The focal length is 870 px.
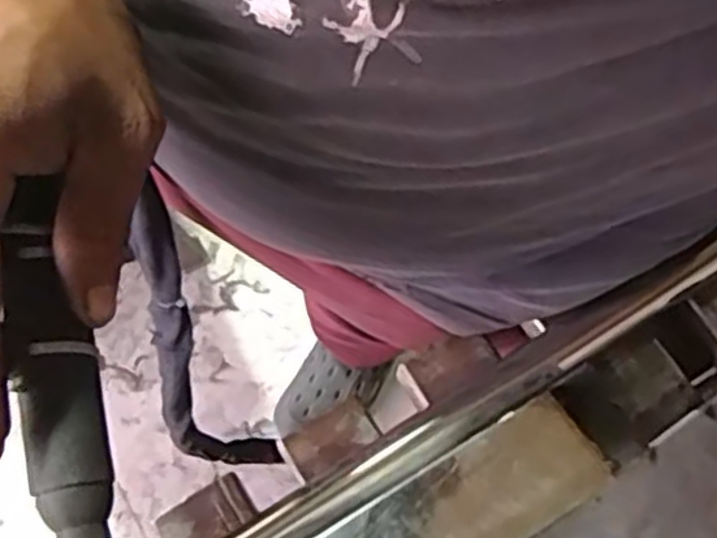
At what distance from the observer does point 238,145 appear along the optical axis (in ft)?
1.122

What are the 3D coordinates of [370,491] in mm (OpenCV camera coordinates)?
(5, 109, 422)

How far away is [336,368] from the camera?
129.4 cm

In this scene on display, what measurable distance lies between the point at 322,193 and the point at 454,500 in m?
0.140

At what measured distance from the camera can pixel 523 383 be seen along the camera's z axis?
1.453 ft

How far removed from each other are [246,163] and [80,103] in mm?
100

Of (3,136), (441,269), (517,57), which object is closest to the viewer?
(3,136)

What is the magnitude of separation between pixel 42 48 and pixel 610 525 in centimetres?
34.2

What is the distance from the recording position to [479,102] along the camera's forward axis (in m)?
0.291

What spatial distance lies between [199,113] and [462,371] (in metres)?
0.208

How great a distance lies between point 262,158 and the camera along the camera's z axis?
1.135 ft

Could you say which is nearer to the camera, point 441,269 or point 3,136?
point 3,136

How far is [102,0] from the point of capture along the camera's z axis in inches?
11.06

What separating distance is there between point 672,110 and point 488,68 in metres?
0.072

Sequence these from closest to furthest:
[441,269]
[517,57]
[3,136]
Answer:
[3,136]
[517,57]
[441,269]

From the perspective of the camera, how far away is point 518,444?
14.81 inches

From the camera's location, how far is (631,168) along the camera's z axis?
1.101 ft

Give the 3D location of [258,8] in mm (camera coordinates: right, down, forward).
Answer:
(-31, -80, 276)

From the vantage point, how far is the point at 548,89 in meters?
0.288

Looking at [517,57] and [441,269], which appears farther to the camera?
[441,269]

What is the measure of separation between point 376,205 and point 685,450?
0.218 m

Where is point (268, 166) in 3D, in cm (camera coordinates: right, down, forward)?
(-3.6, -4.0, 34.9)

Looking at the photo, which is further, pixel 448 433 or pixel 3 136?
pixel 448 433
